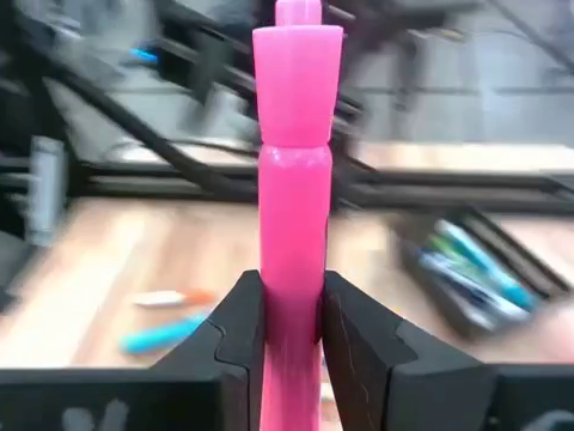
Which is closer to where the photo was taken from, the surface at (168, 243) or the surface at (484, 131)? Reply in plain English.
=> In this photo, of the surface at (168, 243) and the surface at (484, 131), the one closer to the camera is the surface at (168, 243).
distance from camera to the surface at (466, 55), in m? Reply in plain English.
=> The surface at (466, 55) appears at a camera distance of 3.21 meters.
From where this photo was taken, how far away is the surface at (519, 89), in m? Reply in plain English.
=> The distance from the camera to the surface at (519, 89) is 2.74 meters.
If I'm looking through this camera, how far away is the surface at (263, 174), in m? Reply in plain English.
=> Looking through the camera, the surface at (263, 174) is about 0.09 meters away.
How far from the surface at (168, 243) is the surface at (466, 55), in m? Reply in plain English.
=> Between the surface at (466, 55) and the surface at (168, 243), the distance is 3.39 meters.
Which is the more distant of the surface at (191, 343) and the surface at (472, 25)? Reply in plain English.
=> Of the pair the surface at (191, 343) and the surface at (472, 25), the one farther out is the surface at (472, 25).
